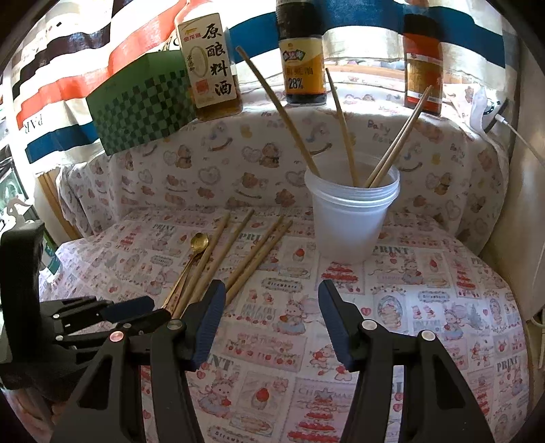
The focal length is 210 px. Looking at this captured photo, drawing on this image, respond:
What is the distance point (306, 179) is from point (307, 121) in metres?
0.088

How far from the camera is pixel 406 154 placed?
0.219 metres

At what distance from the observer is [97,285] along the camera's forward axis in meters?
0.238

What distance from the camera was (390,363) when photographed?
0.051 m

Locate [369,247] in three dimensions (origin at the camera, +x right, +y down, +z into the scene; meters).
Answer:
(0.106, 0.019, 0.212)

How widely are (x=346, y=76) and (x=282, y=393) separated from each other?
43.7 centimetres

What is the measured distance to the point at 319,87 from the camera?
22.6 centimetres

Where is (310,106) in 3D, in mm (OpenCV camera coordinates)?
(48, -157, 231)

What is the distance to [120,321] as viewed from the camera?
0.451ft

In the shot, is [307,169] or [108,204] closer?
[307,169]

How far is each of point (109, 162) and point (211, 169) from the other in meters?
0.252

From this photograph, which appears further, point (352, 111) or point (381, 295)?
point (352, 111)

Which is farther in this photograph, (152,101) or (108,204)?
(108,204)

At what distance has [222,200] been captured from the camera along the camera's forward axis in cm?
33.1

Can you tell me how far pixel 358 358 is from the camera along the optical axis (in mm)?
62

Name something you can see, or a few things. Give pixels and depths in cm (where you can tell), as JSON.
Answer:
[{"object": "white charger cable", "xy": [511, 126]}, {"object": "green checkered box", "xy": [143, 102], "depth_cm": 20.9}]

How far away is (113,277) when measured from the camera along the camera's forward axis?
247mm

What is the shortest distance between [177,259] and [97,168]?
323 mm
